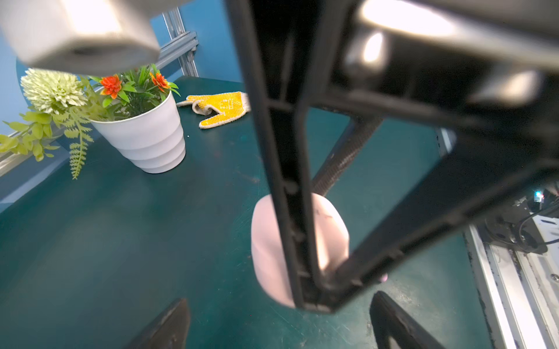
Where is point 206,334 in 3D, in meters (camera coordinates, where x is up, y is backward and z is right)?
(-0.149, -0.225, -0.079)

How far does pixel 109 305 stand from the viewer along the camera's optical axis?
24.5 centimetres

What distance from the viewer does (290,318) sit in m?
0.23

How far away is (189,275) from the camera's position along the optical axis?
0.865 ft

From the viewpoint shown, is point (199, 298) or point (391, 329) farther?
point (199, 298)

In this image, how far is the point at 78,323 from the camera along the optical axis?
0.770 feet

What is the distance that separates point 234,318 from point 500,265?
352mm

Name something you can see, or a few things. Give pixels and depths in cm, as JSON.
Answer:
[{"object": "white flower pot", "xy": [145, 139], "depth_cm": 30.4}]

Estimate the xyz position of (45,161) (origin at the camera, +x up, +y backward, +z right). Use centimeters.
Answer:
(6.0, -37.5, -43.9)

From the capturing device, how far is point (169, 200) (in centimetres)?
33.7

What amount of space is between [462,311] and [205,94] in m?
0.63

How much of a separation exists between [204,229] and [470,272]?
1.220ft

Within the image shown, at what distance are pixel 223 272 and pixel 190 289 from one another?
4.4cm

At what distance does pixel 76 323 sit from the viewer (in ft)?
0.77

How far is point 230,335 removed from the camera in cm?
22.3

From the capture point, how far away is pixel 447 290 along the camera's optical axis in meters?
0.24

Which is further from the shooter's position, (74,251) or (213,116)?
(213,116)

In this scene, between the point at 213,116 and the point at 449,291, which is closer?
the point at 449,291
